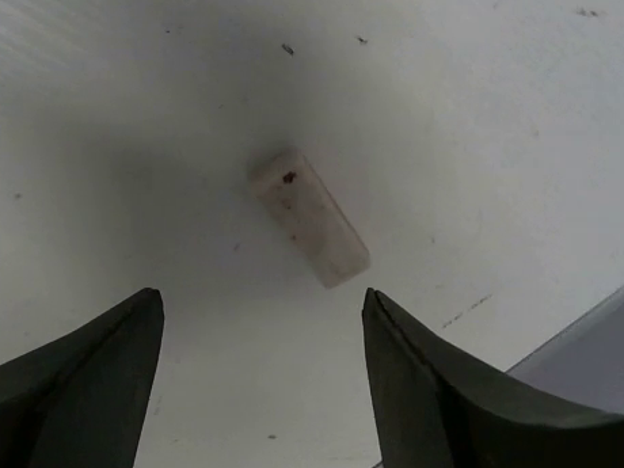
sideways move needed to align with the small beige eraser?
0.7 centimeters right

The small beige eraser: still ahead of the fingertips after they advance 2 centimeters in the direction they face?
Yes

